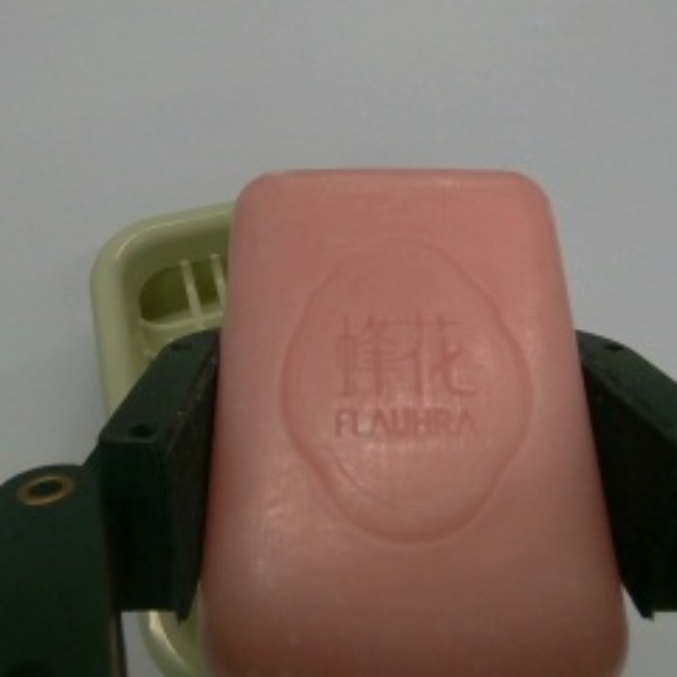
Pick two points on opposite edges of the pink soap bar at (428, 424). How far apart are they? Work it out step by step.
Physical size: about 4.6 cm
Edges: (218, 424), (588, 424)
Apparent size = 588 - 218 = 370 px
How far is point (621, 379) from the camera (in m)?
0.078
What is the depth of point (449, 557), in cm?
6.7
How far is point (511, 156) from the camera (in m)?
0.232
